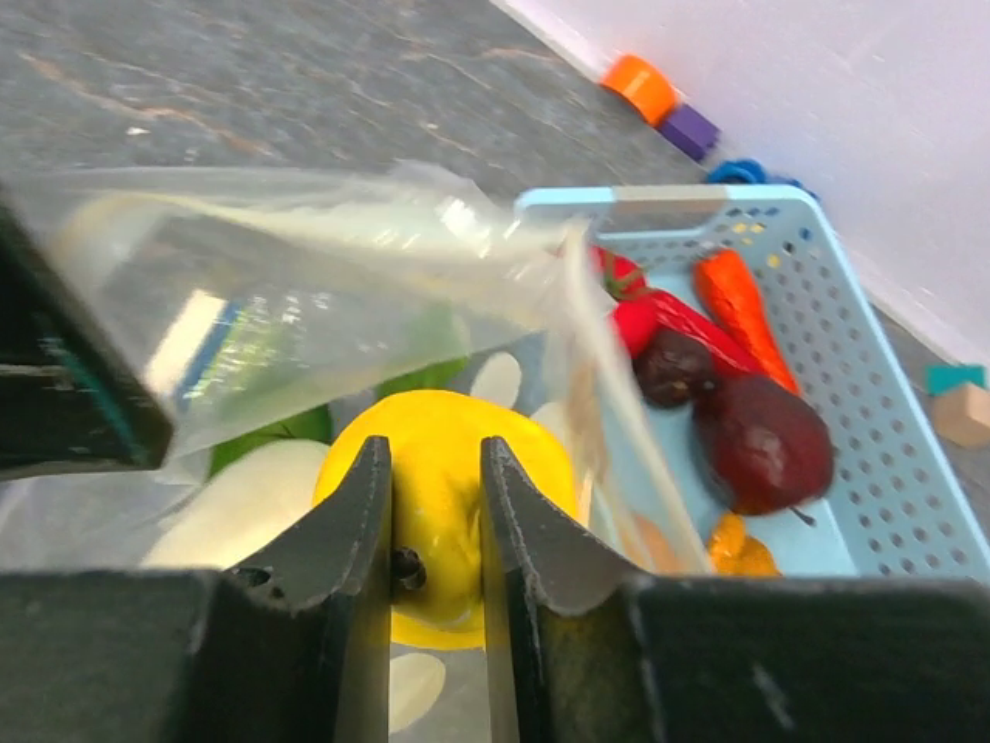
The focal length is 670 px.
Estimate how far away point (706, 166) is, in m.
0.548
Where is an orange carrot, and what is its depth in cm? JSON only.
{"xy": [723, 277], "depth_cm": 44.5}
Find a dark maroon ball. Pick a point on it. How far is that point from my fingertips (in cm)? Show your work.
Where the fingertips would meet: pixel (441, 449), depth ≈ 15.0 cm
Dark maroon ball: pixel (676, 364), depth ≈ 39.8 cm
Ahead = object depth - fingertip depth = 39.8 - 15.0 = 24.8 cm
Right of the fingertips ≈ 13.8 cm
Down from the fingertips ≈ -2.2 cm
Distance = sqrt(ahead^2 + right^2 + down^2) = sqrt(24.8^2 + 13.8^2 + (-2.2)^2) = 28.5 cm
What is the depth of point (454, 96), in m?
0.519
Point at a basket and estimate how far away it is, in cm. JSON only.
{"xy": [896, 527], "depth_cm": 38.5}
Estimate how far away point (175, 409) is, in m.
0.168
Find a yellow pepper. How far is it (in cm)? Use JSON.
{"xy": [435, 424], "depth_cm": 14.8}
